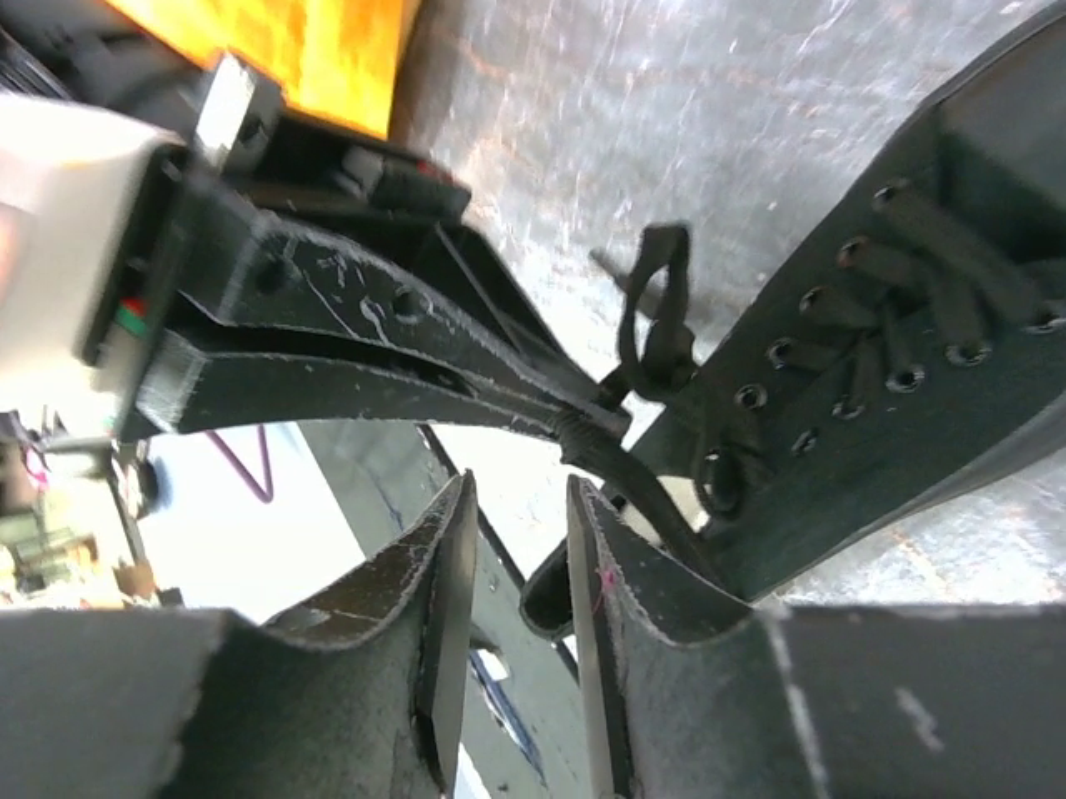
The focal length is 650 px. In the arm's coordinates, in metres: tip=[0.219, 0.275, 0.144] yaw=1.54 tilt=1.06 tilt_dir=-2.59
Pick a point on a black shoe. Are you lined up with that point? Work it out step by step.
Black shoe: at (890, 378)
Where the gripper would land if it went straight down: (684, 458)
Offset right in the image ≈ 0.052 m
Offset up in the image ≈ 0.025 m
Image right, in the arm's axes = (cos(yaw), sin(yaw)) = (cos(1.54), sin(1.54)) = (0.031, 1.000)
Image up, in the arm's axes = (-sin(yaw), cos(yaw)) = (-1.000, 0.031)
Move = offset right × image right + offset up × image up = 0.052 × (0.031, 1.000) + 0.025 × (-1.000, 0.031) = (-0.023, 0.053) m
New position = tip + move = (0.219, 0.275) + (-0.023, 0.053) = (0.196, 0.328) m
Distance to move = √((-0.023)² + 0.053²) = 0.058 m
Lined up (within 0.02 m)? 0.058 ≥ 0.02, so no
